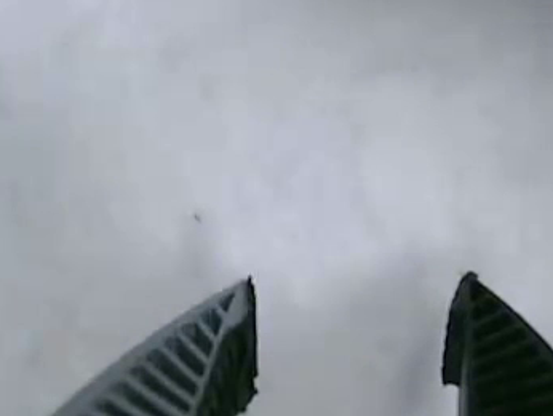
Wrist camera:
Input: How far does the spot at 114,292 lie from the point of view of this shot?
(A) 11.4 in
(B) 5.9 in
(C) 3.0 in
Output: B
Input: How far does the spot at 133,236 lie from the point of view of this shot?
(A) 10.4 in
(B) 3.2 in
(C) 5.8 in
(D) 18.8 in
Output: C
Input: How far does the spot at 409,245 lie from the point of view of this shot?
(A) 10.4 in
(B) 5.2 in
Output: B
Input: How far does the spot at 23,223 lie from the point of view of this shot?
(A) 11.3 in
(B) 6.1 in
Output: B
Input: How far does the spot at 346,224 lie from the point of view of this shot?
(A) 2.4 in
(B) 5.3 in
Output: B
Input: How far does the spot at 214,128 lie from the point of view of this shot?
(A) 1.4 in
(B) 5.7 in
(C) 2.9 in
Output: B
